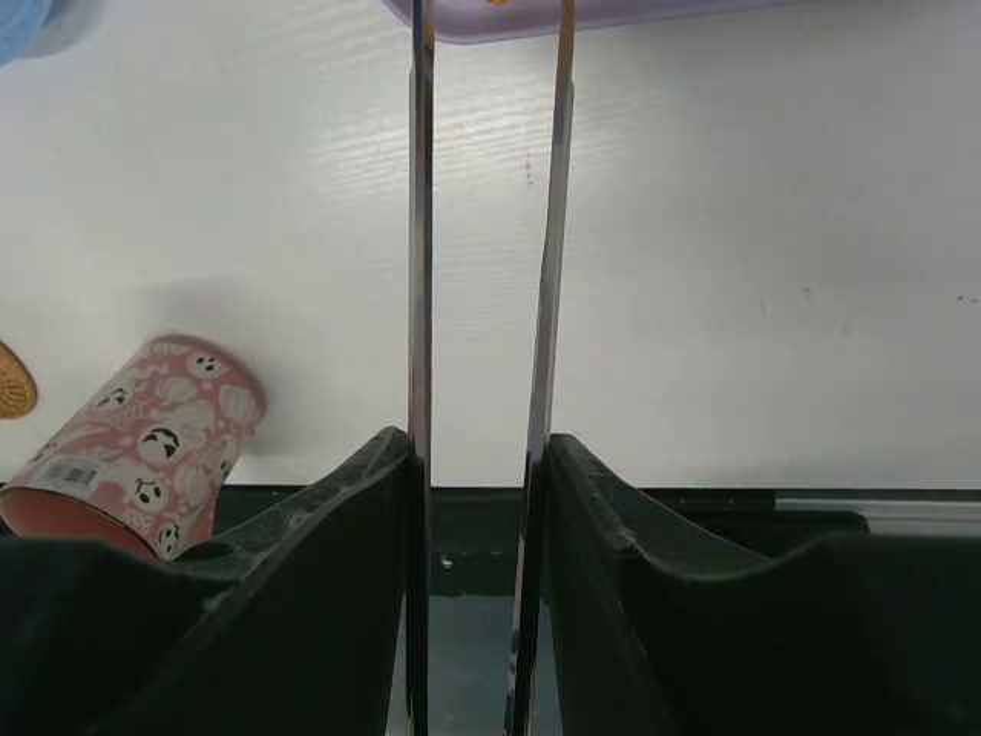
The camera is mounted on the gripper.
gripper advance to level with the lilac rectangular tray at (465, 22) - 153 millimeters
